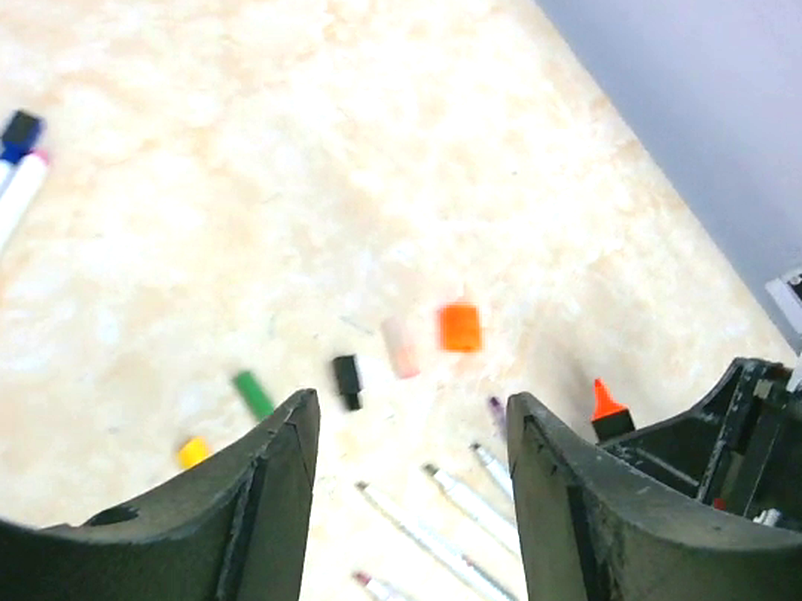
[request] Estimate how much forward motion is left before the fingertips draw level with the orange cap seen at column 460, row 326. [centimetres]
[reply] ~18.0 cm
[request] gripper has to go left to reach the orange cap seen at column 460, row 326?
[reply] No
